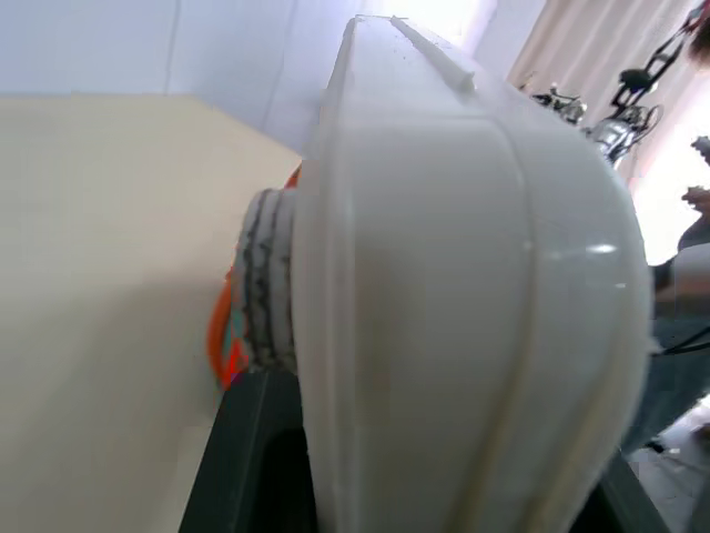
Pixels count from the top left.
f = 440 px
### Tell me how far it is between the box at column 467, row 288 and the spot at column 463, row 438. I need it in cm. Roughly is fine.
2

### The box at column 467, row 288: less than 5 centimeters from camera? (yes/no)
no

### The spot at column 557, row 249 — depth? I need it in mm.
61

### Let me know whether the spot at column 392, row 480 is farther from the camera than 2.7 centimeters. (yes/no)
yes

